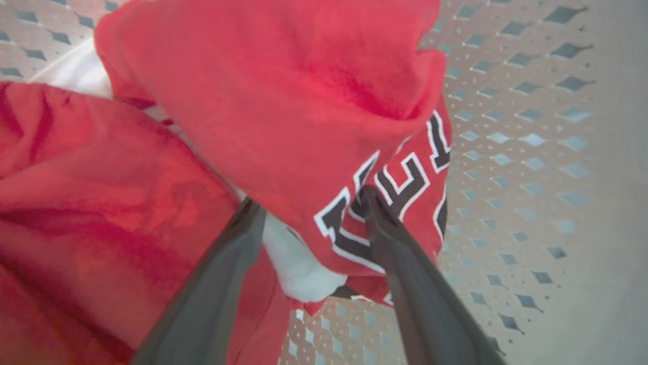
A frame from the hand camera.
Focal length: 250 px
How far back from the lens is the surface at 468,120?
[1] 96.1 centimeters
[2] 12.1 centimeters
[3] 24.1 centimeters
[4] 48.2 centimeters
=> [2]
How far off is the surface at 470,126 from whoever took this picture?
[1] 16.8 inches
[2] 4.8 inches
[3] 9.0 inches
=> [2]
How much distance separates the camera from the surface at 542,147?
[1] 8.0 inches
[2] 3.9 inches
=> [2]
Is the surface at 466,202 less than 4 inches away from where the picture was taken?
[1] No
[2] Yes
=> [1]
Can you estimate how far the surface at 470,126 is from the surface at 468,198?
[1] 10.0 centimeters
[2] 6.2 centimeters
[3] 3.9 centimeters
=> [3]
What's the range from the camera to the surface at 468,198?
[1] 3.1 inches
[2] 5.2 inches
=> [2]
